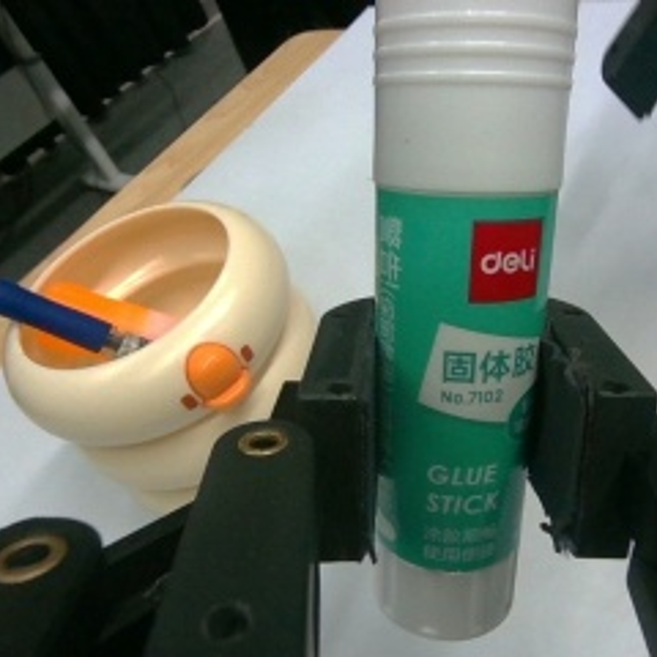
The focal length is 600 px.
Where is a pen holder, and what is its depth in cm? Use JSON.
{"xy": [187, 261], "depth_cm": 25.3}
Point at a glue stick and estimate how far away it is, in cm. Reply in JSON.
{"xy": [472, 56], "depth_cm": 7.4}
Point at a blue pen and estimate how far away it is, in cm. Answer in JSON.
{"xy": [1, 297], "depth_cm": 19.4}
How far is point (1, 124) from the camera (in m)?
1.502
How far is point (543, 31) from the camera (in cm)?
7.4
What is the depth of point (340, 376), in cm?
8.0
